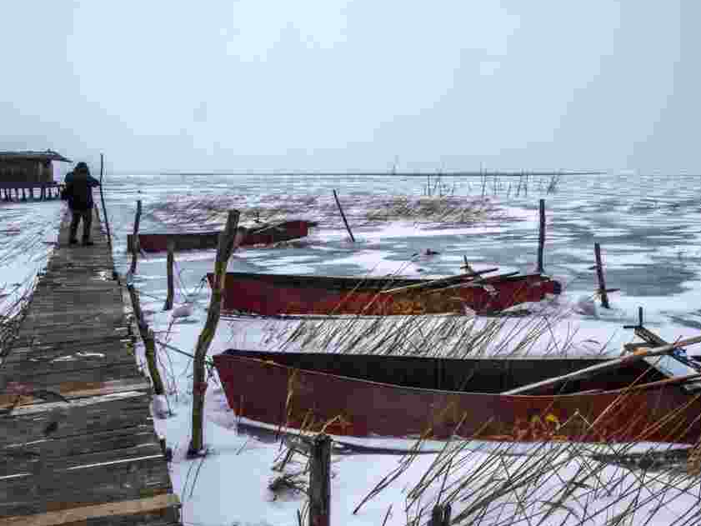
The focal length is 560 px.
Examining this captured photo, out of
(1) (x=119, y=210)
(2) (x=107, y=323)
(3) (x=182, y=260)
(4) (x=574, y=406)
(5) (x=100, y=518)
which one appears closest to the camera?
(5) (x=100, y=518)

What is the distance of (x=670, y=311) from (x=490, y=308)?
2813mm

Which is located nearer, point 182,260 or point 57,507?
point 57,507

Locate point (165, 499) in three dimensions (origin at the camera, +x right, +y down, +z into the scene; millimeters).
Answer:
(-1058, 1355, 3227)

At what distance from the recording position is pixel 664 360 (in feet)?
17.1

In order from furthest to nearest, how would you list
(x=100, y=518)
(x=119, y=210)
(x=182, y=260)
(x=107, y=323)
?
(x=119, y=210) → (x=182, y=260) → (x=107, y=323) → (x=100, y=518)

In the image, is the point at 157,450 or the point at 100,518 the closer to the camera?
the point at 100,518

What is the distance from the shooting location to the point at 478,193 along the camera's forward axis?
1583 inches

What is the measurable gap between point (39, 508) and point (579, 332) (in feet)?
22.1

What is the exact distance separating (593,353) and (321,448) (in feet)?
17.3

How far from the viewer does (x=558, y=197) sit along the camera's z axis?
37470 millimetres

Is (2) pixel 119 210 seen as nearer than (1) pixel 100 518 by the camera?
No

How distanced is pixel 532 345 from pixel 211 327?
4.22 m

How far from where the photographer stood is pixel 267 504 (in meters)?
3.86

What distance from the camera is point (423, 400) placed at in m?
4.54

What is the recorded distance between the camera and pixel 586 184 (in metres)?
57.7

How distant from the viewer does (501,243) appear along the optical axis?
1605cm

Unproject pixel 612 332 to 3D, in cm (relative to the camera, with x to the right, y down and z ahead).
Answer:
(366, 97, 768)

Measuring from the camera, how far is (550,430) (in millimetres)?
4523

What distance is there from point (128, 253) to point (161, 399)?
10.2m

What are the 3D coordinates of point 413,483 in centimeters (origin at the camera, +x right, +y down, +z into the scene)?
(46, 161, 406)

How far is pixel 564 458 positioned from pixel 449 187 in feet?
165

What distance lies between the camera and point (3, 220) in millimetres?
21814
